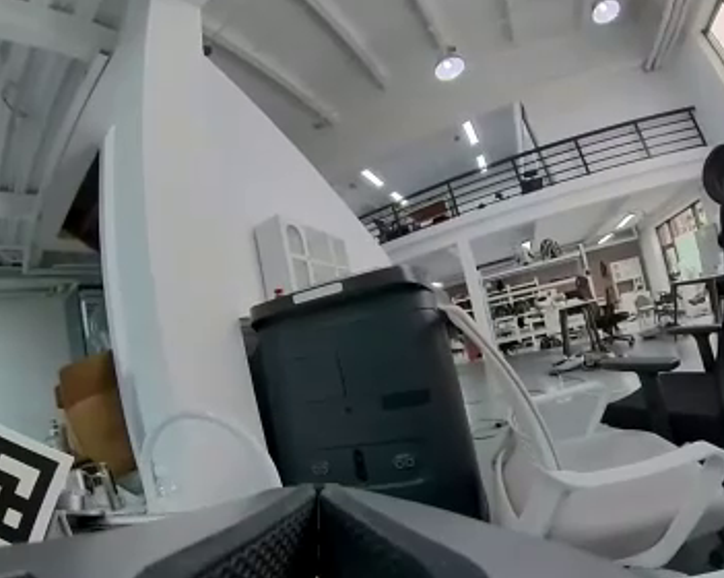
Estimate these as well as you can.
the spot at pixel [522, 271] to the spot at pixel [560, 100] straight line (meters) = 3.2
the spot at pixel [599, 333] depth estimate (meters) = 3.8
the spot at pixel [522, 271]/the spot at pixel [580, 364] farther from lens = spot at pixel [522, 271]
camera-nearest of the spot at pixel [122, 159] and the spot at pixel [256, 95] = spot at pixel [122, 159]
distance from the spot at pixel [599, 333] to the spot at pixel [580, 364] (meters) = 1.0
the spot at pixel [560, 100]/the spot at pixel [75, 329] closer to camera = spot at pixel [75, 329]
